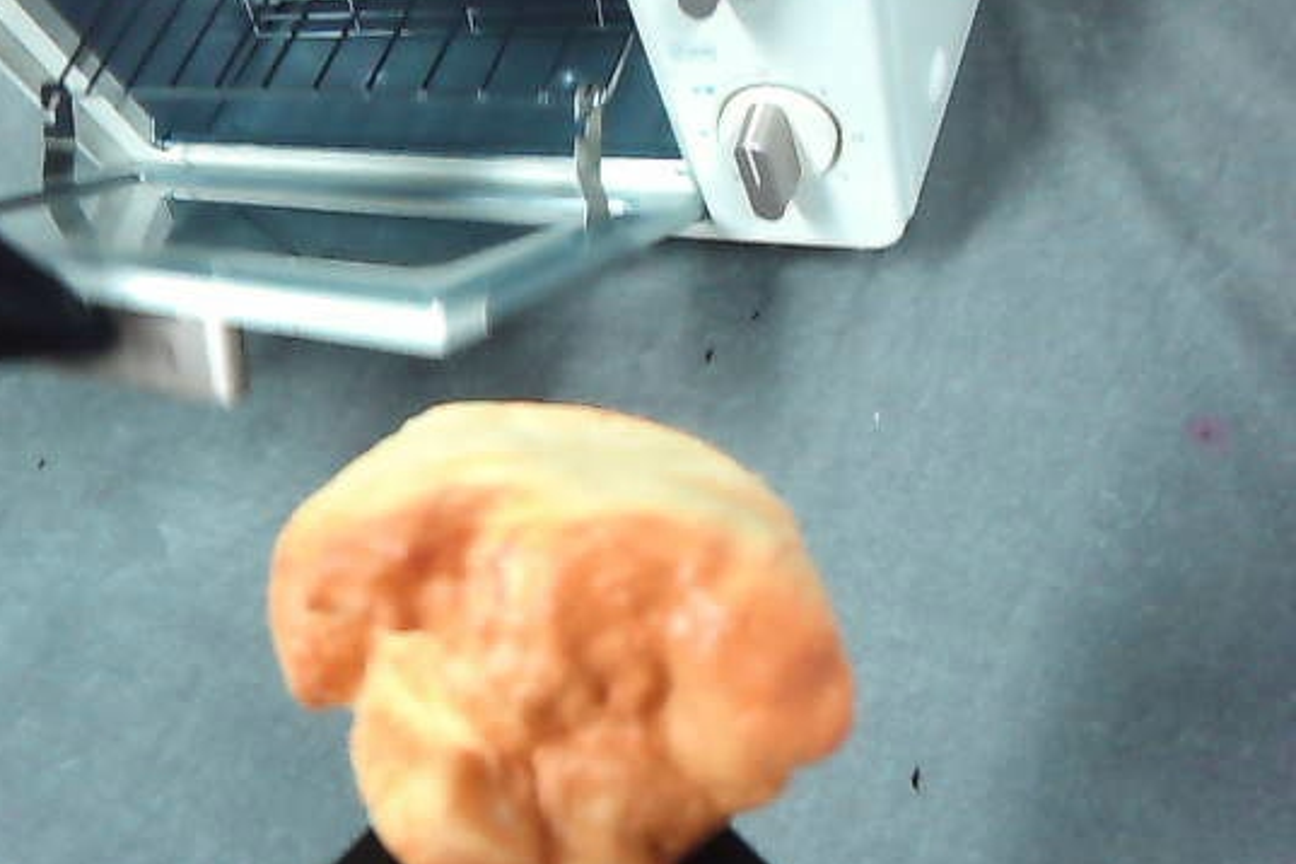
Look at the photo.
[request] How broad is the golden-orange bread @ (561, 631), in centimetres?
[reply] 4.3
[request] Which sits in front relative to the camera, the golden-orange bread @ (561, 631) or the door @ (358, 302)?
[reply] golden-orange bread
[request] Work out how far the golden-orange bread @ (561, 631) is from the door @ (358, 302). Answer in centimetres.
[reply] 21.3
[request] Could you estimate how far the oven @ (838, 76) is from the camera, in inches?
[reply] 11.6
